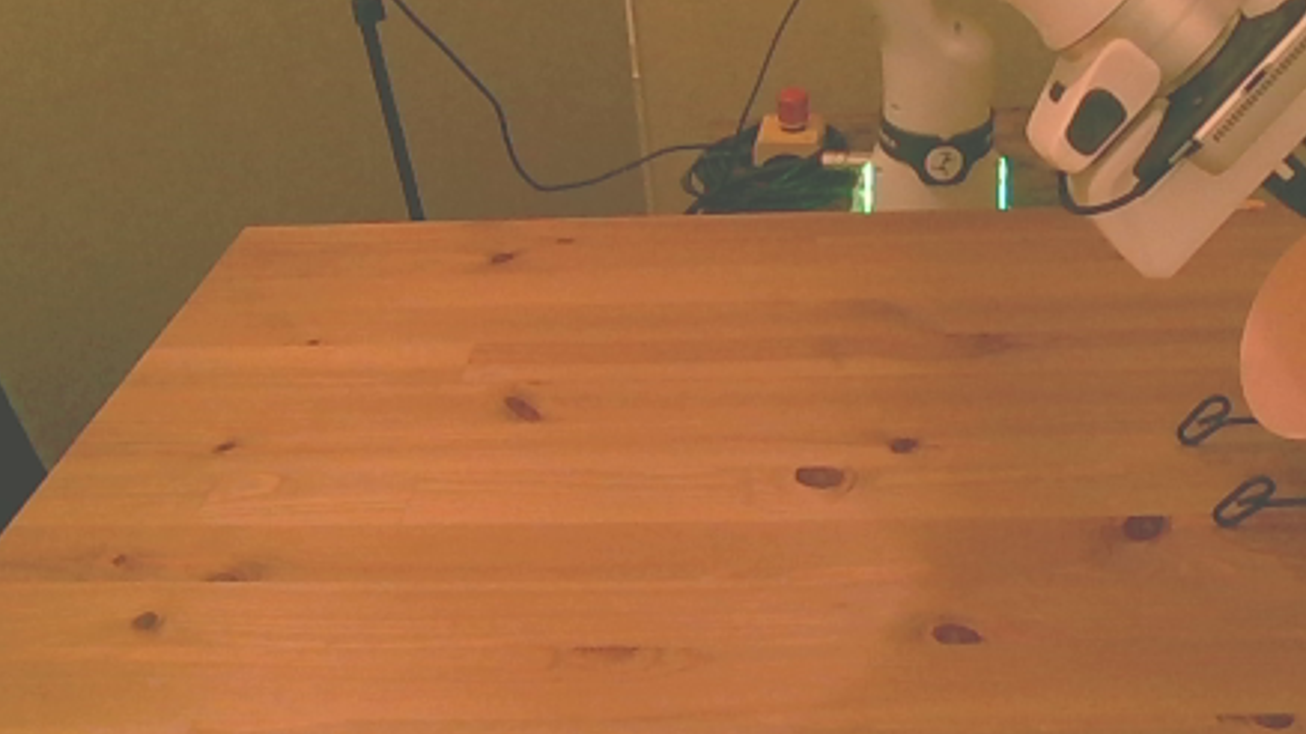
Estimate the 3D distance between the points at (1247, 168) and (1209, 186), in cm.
2.0
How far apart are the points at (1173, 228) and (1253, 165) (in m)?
0.05
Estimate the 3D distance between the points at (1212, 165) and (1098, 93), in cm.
7.6
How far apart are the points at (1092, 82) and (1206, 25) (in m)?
0.06
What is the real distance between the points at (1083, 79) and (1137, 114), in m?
0.03
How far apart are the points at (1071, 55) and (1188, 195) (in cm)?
9.5
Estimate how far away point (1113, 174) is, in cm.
59.4
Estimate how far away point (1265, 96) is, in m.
0.58
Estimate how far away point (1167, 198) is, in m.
0.60
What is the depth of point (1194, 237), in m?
0.61
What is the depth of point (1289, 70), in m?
0.58
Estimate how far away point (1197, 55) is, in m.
0.56
